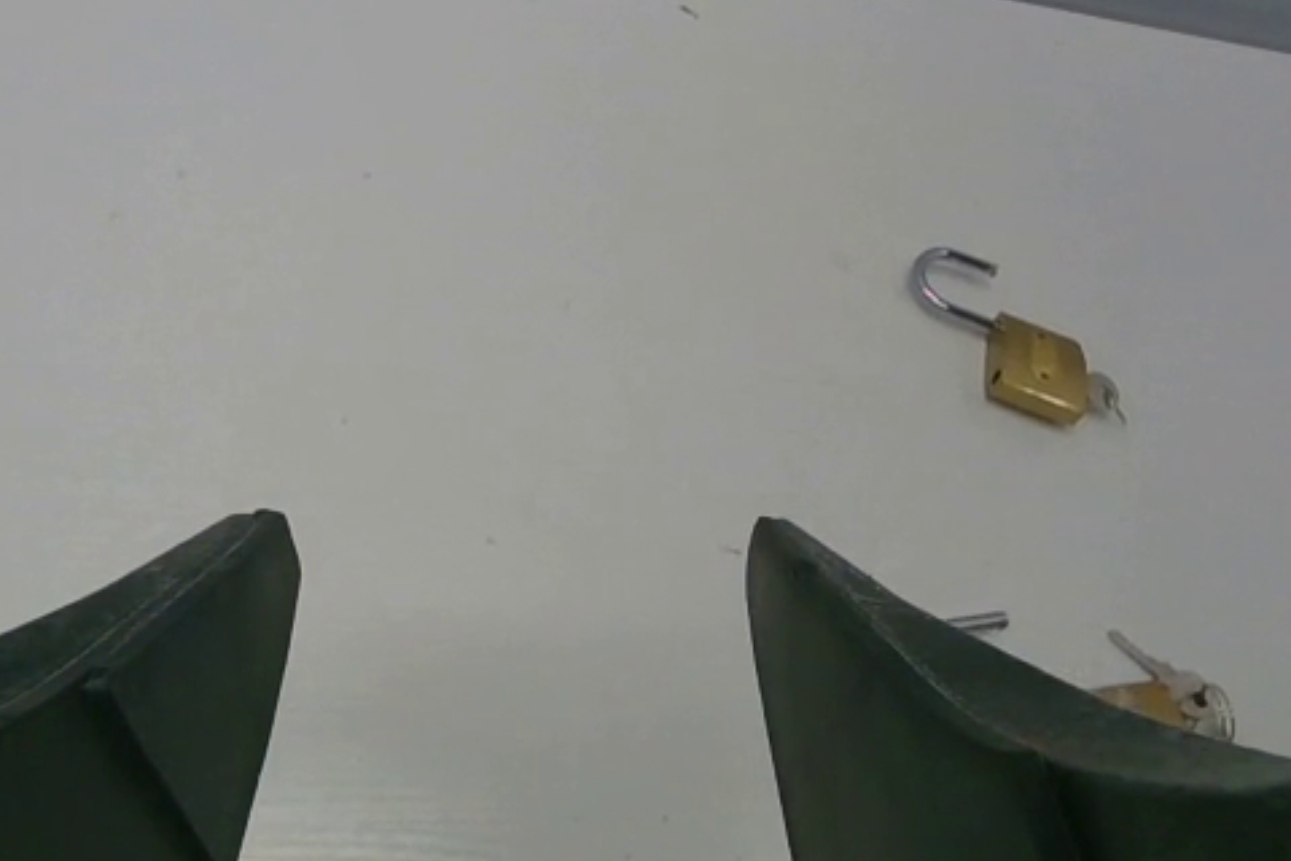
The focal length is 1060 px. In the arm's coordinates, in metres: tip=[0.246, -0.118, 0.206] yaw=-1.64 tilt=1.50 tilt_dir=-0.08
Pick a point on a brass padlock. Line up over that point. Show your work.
Brass padlock: at (1036, 367)
Where the gripper would land: (381, 845)
Gap right in the picture ≈ 0.261 m
Gap up in the picture ≈ 0.211 m
Picture right, in the arm's axes = (cos(yaw), sin(yaw)) = (cos(-1.64), sin(-1.64)) = (-0.069, -0.998)
Picture up, in the arm's axes = (-sin(yaw), cos(yaw)) = (0.998, -0.069)
Move = gap right × picture right + gap up × picture up = 0.261 × (-0.069, -0.998) + 0.211 × (0.998, -0.069) = (0.193, -0.275) m
New position = tip + move = (0.246, -0.118) + (0.193, -0.275) = (0.439, -0.393) m
Distance to move = √(0.193² + (-0.275)²) = 0.336 m
Lined up before the move (within 0.02 m)? 0.336 ≥ 0.02, so no
